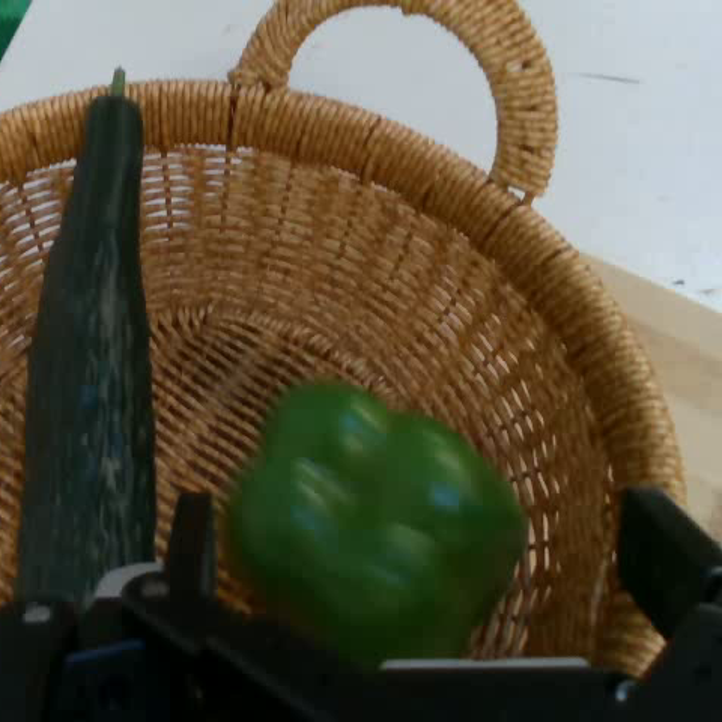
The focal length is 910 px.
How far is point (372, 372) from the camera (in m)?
0.325
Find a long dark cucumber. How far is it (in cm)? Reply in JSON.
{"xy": [87, 406], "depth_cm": 23.5}
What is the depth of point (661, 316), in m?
0.343
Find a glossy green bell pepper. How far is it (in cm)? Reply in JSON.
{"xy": [379, 519], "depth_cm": 23.0}
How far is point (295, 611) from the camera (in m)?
0.258
